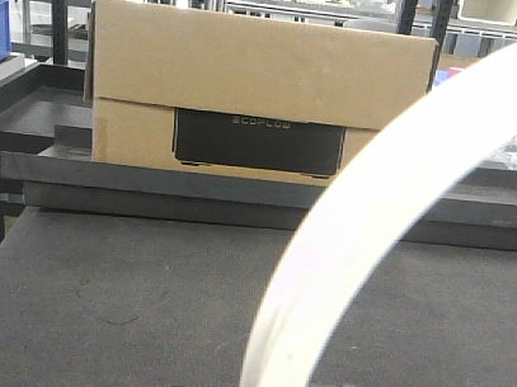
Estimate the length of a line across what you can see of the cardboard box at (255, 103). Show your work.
Real span ≈ 21.9 cm
Endpoints: (247, 177), (266, 20)
Span in the image = √((266 − 247)² + (177 − 20)²) = 158 px
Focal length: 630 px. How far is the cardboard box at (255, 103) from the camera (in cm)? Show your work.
Distance = focal length × real span ÷ span in the image = 630 × 21.9 ÷ 158 = 87.3 cm
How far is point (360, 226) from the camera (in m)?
0.085
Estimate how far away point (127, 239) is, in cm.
85.1
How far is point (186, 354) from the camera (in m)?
0.639
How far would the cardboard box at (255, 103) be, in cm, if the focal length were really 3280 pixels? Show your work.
Distance = focal length × real span ÷ span in the image = 3280 × 21.9 ÷ 158 = 454.6 cm
